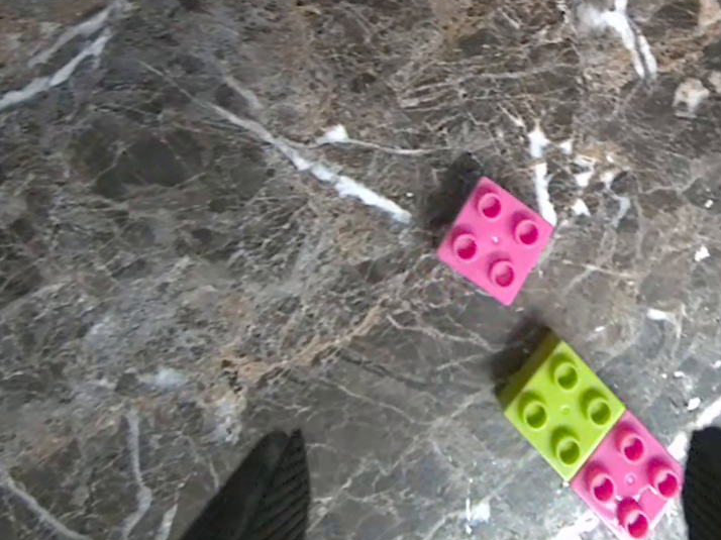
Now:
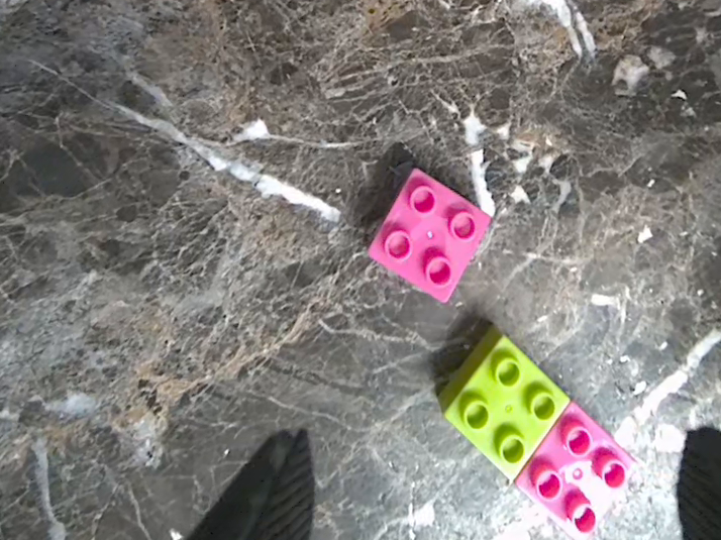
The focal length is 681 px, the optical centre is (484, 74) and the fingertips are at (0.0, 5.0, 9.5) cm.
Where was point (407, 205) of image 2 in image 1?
[475, 210]
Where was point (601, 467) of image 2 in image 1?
[654, 477]
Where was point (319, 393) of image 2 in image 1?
[386, 385]
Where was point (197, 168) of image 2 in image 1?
[282, 166]
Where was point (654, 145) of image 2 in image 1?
[713, 167]
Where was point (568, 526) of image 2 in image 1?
[620, 533]
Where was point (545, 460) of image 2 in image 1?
[600, 464]
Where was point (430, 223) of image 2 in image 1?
[496, 229]
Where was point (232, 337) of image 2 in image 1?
[308, 326]
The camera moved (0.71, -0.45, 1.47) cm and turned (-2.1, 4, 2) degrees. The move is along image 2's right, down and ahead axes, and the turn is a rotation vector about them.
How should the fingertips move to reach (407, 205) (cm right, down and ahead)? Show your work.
Match in image 1: (475, 210)
Lens distortion: small
With the camera's turn undone = (475, 210) rotated by (2.1, -4, -2) degrees = (432, 186)
Disparity in x = 432 - 407 = 25 px
Pixels from centre = 432 - 484 = -52 px
Depth = (focal length × move right - pixels from centre × move ahead) / disparity = (681 × 0.71 - (-52) × 1.47) / 25 = (483.51 - (-76.44)) / 25 = 559.95 / 25 = 22.4 cm
Right of the camera ≈ -2.5 cm
Down from the camera ≈ 4.0 cm
Offset = (right, down, depth) - fingertips = (-2.5, 4.0, 22.4) - (0.0, 5.0, 9.5) = (-2.5, -1.0, 12.9) cm
Between the fingers? no
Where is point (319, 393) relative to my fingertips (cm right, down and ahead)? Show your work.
Match in image 1: (386, 385)
Lens distortion: small
With the camera's turn undone = (386, 385) rotated by (2.1, -4, -2) degrees = (349, 363)
Disparity in x = 349 - 319 = 30 px
Pixels from centre = 349 - 484 = -135 px
Depth = (focal length × move right - pixels from centre × move ahead) / disparity = (681 × 0.71 - (-135) × 1.47) / 30 = (483.51 - (-198.45)) / 30 = 681.96 / 30 = 22.7 cm
Right of the camera ≈ -5.5 cm
Down from the camera ≈ 9.9 cm
Offset = (right, down, depth) - fingertips = (-5.5, 9.9, 22.7) - (0.0, 5.0, 9.5) = (-5.5, 4.9, 13.2) cm
Between the fingers? no
